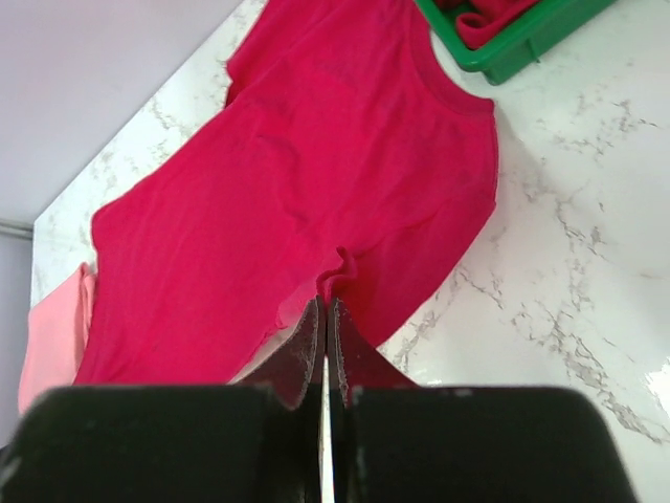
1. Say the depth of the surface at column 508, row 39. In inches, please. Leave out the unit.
11.3
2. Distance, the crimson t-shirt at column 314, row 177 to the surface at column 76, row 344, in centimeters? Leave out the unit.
49.8
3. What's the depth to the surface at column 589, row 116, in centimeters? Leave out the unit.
30.3
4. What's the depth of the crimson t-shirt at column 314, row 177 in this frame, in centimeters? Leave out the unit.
44.5
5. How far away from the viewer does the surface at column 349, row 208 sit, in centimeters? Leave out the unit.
40.3
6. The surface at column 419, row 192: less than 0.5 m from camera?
Yep
